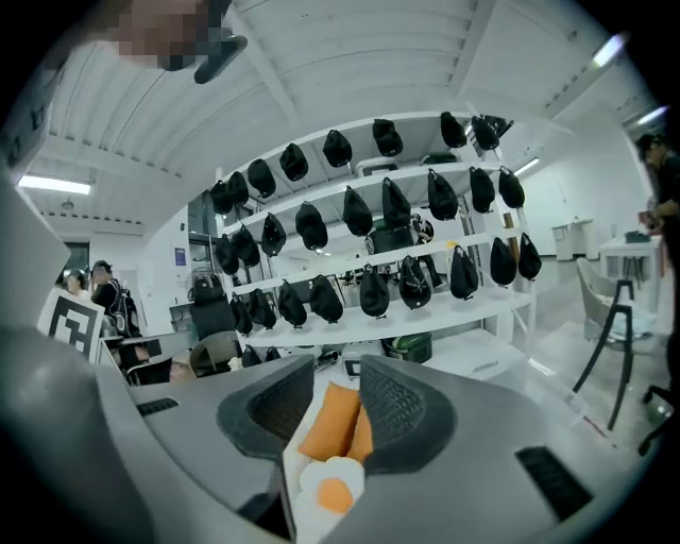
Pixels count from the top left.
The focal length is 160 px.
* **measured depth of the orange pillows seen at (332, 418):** 22in
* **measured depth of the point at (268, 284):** 35in
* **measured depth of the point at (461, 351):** 39in
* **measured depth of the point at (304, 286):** 82in
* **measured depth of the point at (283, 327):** 44in
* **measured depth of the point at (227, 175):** 36in
